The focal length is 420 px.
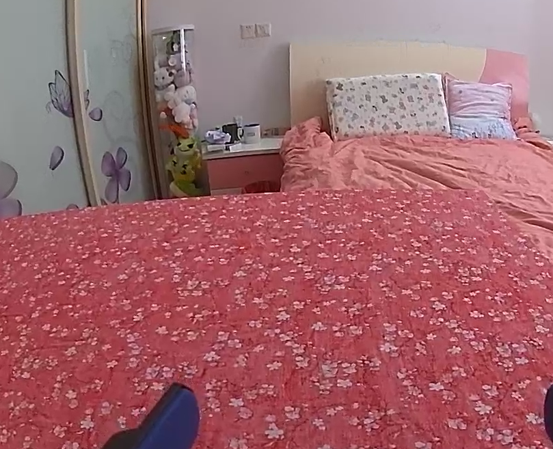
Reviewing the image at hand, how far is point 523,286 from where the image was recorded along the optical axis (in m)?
0.37

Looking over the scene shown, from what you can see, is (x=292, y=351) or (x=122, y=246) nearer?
(x=292, y=351)

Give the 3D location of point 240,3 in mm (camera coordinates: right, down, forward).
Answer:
(-268, -1281, 2219)

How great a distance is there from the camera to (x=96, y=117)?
180.0 centimetres

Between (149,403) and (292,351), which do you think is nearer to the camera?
(149,403)

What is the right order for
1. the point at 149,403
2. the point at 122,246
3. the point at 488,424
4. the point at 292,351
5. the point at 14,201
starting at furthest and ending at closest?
the point at 14,201, the point at 122,246, the point at 292,351, the point at 149,403, the point at 488,424

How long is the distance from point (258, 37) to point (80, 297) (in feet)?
7.21

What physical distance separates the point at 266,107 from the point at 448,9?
125.0cm

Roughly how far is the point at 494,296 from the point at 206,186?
217.7cm

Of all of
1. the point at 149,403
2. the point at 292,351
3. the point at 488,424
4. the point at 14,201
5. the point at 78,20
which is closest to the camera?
the point at 488,424

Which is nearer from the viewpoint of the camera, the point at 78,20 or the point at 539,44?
the point at 78,20

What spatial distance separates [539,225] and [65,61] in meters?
1.87

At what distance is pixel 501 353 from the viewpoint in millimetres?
291

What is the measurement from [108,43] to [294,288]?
6.387ft

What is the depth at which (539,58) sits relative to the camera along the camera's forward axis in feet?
7.28

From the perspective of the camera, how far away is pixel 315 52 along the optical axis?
2251 mm

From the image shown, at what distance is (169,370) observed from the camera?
317 millimetres

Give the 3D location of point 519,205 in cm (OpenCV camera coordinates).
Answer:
(81.7, -8.3, 126.4)

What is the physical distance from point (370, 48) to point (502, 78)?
0.84m

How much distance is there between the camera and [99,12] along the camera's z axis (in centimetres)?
170.6

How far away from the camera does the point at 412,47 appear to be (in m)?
2.21

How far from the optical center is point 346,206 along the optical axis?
0.61m

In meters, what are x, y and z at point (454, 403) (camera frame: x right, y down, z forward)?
(0.120, 0.124, 0.254)
